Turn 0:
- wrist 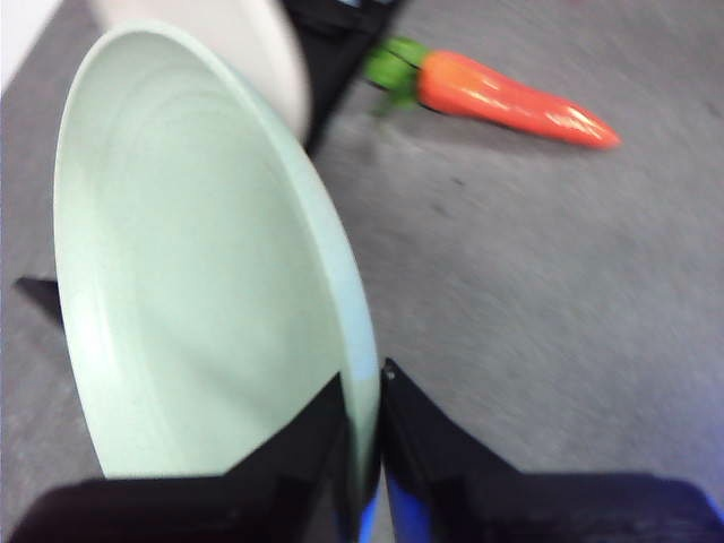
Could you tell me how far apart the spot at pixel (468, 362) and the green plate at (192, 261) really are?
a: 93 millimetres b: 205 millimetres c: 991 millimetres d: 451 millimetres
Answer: b
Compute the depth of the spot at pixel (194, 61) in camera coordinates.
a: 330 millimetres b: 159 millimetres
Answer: b
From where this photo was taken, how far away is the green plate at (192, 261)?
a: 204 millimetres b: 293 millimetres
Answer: a
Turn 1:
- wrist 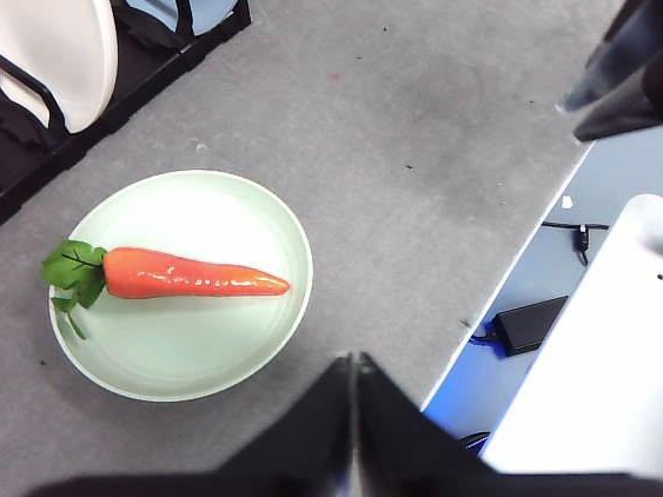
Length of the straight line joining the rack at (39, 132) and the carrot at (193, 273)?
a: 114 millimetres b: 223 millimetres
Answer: b
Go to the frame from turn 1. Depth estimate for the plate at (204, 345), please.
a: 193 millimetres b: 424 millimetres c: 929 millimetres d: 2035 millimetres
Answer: b
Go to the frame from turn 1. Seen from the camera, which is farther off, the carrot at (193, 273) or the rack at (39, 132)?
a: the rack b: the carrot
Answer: a
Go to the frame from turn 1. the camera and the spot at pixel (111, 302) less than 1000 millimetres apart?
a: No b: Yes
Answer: b
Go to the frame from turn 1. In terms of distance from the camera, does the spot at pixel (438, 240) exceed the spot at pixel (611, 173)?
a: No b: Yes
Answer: a
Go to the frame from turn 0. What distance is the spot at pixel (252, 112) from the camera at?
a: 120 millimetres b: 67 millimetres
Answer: a
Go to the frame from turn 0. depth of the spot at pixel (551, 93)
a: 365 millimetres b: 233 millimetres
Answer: a
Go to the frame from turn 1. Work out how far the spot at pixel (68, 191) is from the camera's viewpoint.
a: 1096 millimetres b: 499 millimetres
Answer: b
